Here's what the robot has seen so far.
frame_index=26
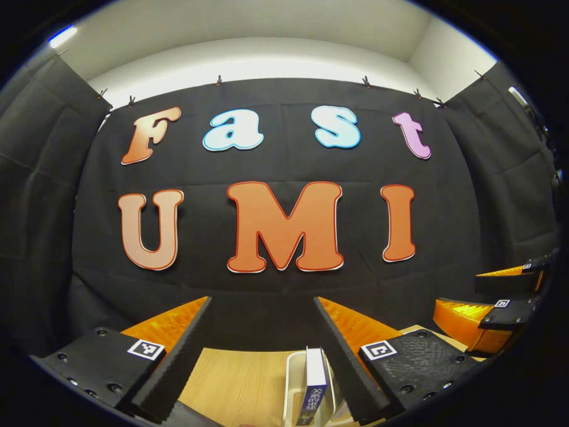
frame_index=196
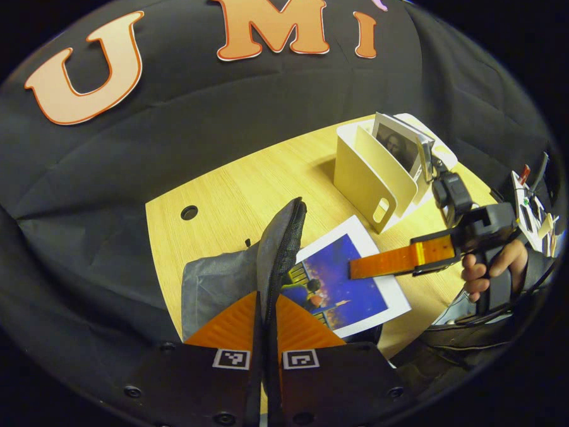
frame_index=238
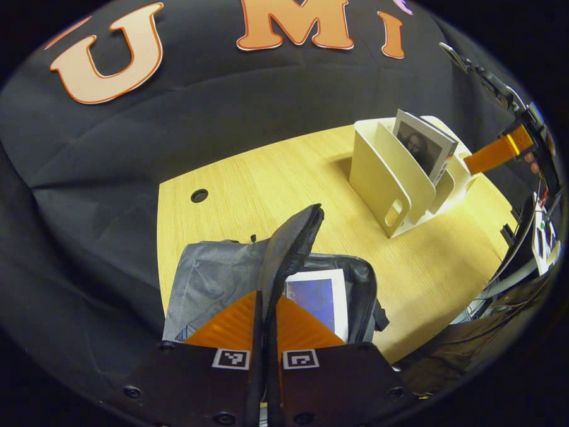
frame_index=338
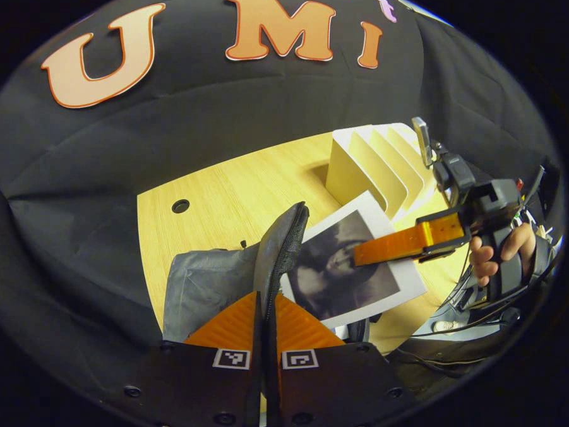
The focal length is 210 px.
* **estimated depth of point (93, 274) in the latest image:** 46.8 cm
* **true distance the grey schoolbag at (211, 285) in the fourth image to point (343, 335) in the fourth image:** 27.5 cm
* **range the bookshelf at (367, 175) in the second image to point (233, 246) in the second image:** 37.5 cm
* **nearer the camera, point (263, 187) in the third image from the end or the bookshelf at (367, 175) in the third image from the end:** the bookshelf at (367, 175) in the third image from the end
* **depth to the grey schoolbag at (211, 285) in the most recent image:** 35.1 cm
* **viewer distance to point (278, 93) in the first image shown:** 71.8 cm
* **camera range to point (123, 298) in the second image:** 56.7 cm
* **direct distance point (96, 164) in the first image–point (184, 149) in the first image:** 50.7 cm
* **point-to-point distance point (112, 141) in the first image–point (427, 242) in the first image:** 150.3 cm
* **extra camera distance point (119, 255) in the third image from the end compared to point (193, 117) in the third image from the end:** 10.1 cm
